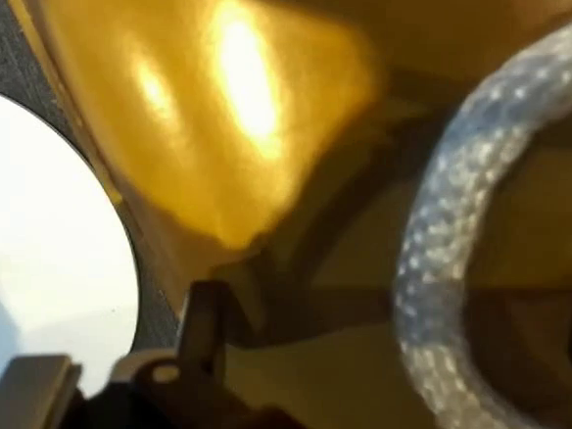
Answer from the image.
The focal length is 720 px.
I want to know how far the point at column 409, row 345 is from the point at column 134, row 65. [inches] 3 inches
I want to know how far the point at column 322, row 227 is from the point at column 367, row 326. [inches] 1 inch
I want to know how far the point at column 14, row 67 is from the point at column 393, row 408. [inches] 37 inches
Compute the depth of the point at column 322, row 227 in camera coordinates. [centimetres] 17 centimetres
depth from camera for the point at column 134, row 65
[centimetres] 16 centimetres
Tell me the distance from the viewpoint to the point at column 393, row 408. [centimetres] 18 centimetres
